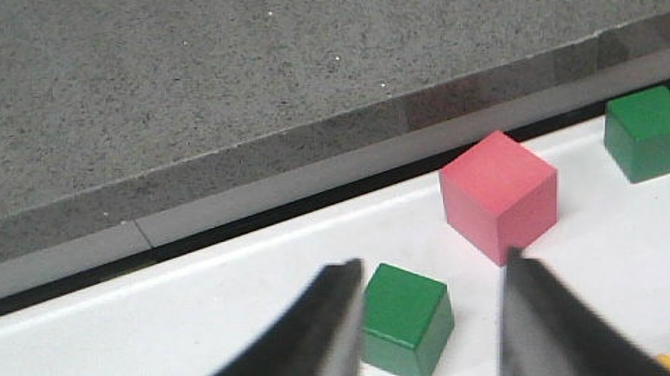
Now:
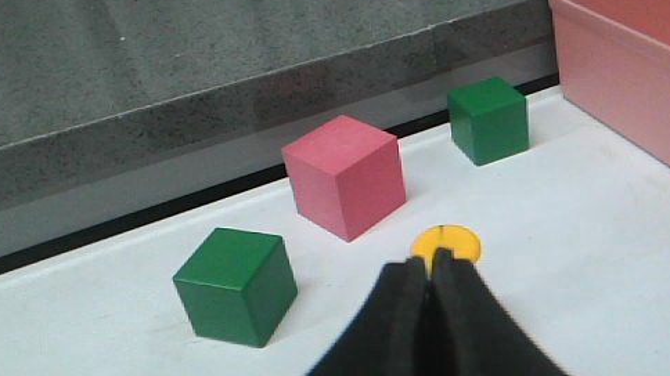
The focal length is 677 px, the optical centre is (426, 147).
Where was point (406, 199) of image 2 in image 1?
[557, 219]
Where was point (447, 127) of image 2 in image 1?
[600, 126]
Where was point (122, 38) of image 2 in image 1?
[270, 12]
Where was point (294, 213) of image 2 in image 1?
[442, 221]
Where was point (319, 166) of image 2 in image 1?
[477, 202]
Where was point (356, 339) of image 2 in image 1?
on the gripper
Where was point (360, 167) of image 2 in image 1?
[520, 204]
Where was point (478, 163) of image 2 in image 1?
[633, 181]
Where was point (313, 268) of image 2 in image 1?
[467, 295]
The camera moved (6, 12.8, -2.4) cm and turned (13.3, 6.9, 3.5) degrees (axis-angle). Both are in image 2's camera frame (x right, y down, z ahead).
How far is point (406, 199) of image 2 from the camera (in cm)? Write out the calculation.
Same point in image 1: (557, 219)
Lens distortion: small
Corrected for the turn = (557, 219) rotated by (-13.3, -6.9, -3.5) degrees = (487, 376)
Shift in y = 376 - 199 = 177 px
Pixels from centre = 376 - 147 = 229 px
Depth = (focal length * move down - pixels from centre * move ahead) / shift = (677 * 12.8 - 229 * (-2.4)) / 177 = (8665.6 - (-549.6)) / 177 = 9215.2 / 177 = 52.1 cm
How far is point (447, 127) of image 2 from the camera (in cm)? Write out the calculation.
Same point in image 1: (600, 126)
Lens distortion: small
Corrected for the turn = (600, 126) rotated by (-13.3, -6.9, -3.5) degrees = (521, 276)
Shift in y = 276 - 127 = 149 px
Pixels from centre = 276 - 147 = 129 px
Depth = (focal length * move down - pixels from centre * move ahead) / shift = (677 * 12.8 - 129 * (-2.4)) / 149 = (8665.6 - (-309.6)) / 149 = 8975.2 / 149 = 60.2 cm
